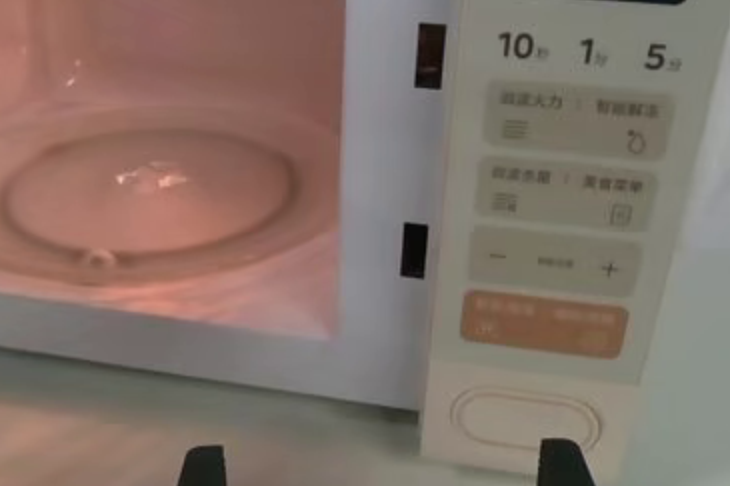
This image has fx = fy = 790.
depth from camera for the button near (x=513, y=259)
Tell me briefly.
Estimated at 31.2 cm.
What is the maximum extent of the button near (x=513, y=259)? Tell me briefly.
close to 6.3 cm
